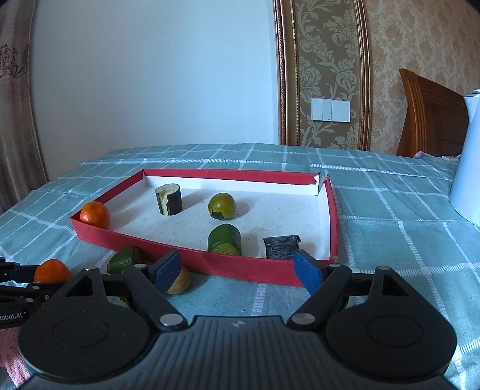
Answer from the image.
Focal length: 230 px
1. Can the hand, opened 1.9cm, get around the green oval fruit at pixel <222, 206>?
no
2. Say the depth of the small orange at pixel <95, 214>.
I'd say 24.3cm.
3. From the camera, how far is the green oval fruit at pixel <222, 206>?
Close to 26.8cm.
